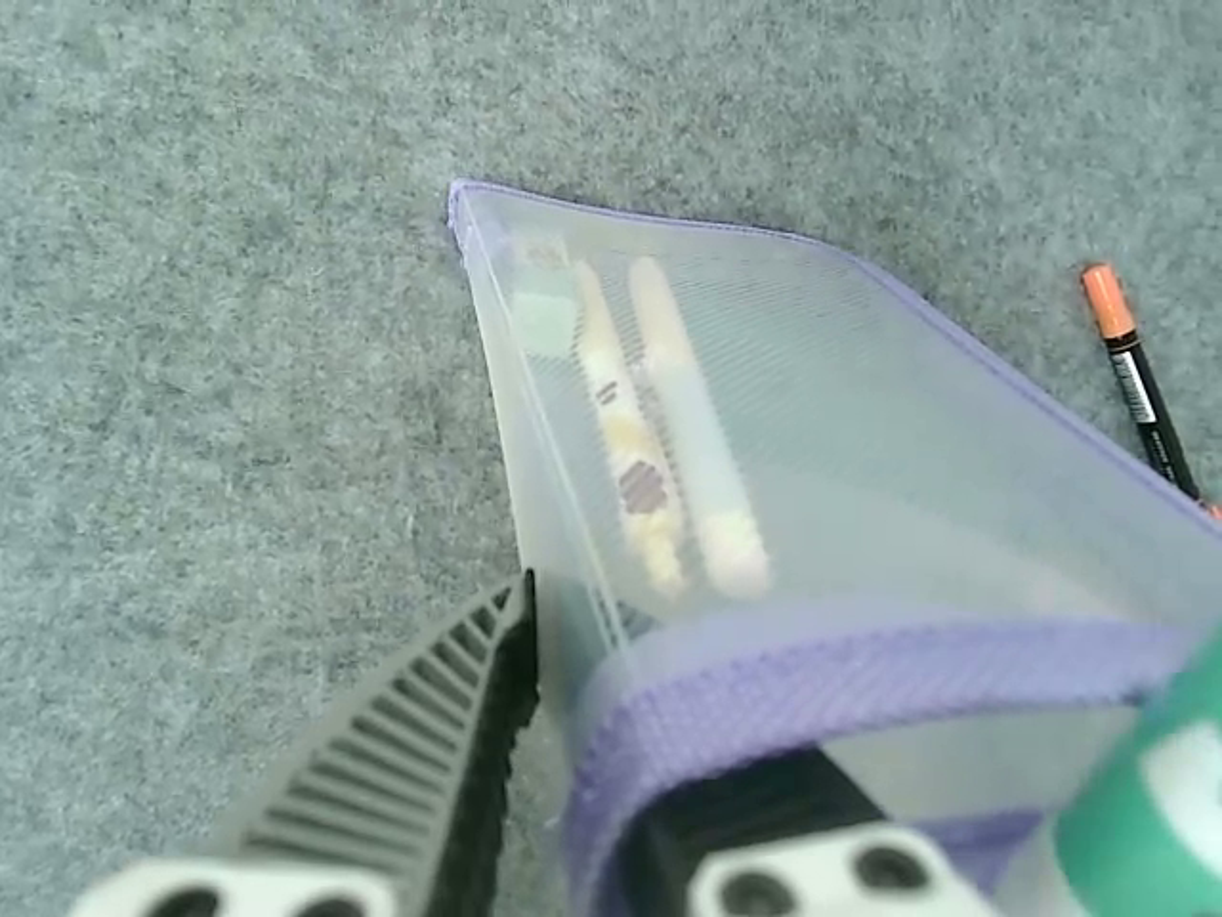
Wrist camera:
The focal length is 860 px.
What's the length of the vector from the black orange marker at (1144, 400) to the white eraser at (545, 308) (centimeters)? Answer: About 23.2 cm.
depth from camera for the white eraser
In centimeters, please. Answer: Roughly 21.6 cm.
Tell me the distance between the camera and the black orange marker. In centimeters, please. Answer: Around 31.3 cm.
